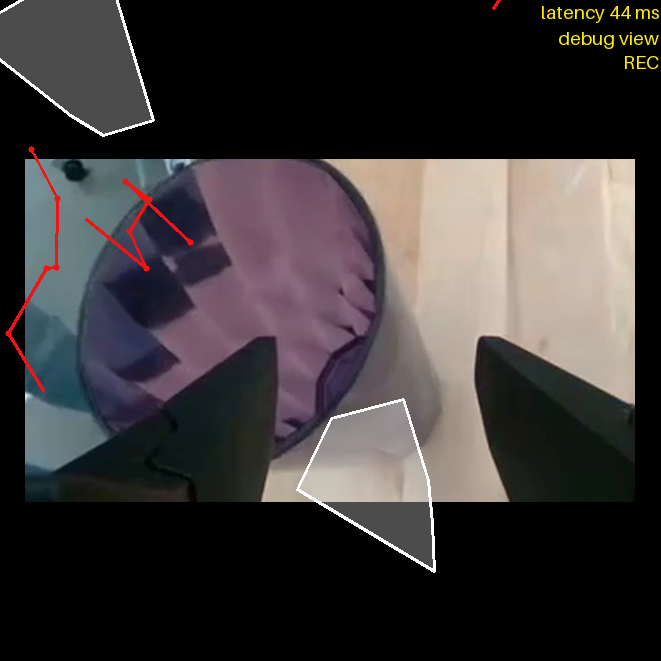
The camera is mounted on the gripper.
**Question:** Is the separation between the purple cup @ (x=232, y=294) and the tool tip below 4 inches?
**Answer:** yes

